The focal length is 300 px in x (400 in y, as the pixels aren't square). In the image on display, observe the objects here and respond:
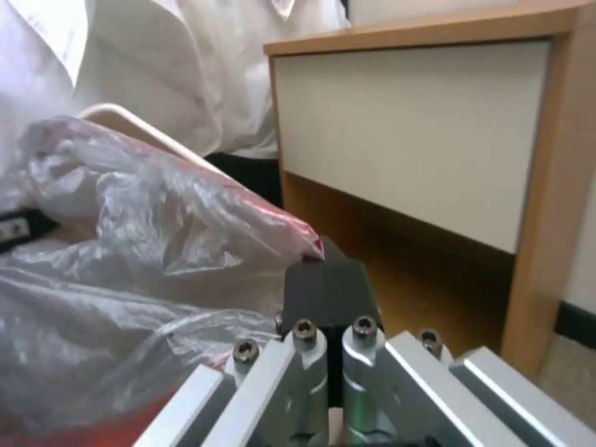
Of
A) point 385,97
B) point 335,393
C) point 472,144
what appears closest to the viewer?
point 335,393

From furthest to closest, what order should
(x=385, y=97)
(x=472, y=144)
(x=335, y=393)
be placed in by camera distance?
(x=385, y=97) > (x=472, y=144) > (x=335, y=393)

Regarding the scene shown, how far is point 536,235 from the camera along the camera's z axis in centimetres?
29.1

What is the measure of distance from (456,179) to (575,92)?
111 millimetres

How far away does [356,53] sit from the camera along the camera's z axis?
1.202ft

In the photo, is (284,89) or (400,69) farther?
(284,89)

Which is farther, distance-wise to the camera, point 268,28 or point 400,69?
point 268,28

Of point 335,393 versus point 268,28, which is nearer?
point 335,393

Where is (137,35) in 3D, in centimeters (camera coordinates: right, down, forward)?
(-19.0, -16.8, 35.2)

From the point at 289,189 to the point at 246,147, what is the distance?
0.10m

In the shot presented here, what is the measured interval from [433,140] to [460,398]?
304 mm

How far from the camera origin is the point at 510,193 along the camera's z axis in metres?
0.29

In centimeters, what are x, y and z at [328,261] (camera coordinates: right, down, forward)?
(1.3, 1.2, 13.8)

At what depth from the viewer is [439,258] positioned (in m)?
0.68

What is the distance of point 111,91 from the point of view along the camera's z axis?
38.5cm

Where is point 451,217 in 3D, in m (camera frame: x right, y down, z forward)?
(0.174, -0.007, 0.346)

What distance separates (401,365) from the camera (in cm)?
7.4

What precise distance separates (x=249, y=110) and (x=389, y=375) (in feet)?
1.75

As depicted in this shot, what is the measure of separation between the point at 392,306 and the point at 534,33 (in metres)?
0.44

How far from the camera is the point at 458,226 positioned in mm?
342

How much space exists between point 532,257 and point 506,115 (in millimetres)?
113

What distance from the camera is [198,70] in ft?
1.33

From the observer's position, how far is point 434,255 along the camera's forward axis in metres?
0.69
